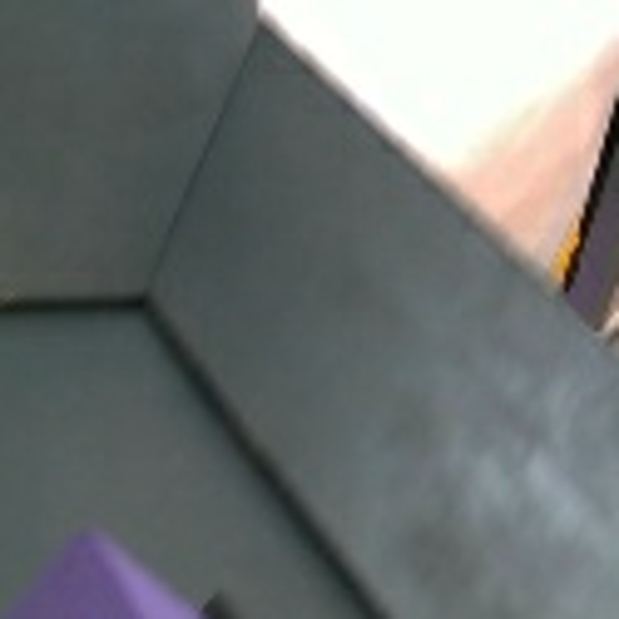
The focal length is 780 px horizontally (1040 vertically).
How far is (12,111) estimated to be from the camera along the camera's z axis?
474mm

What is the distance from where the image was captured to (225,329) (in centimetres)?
52.9

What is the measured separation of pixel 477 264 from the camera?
53.1cm

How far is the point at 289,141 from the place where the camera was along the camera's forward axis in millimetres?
596

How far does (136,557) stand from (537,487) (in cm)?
22.9

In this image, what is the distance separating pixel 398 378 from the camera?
0.498 m

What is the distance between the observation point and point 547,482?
0.459 meters

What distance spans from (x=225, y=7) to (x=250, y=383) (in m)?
0.256

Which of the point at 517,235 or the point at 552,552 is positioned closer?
the point at 552,552

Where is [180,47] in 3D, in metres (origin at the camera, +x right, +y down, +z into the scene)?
(-0.097, -0.150, 0.589)

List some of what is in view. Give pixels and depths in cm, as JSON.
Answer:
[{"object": "dark grey floor", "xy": [284, 581], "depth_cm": 43.3}]

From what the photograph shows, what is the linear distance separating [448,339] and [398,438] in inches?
2.50

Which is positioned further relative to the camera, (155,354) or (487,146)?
(487,146)

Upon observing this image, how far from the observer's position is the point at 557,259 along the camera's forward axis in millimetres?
573

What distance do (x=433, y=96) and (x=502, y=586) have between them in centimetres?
32.6

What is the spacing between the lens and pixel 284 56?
63.7 cm

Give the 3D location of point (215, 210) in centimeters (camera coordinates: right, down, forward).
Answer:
(-6.8, -5.5, 57.3)

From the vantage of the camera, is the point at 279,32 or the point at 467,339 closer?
the point at 467,339
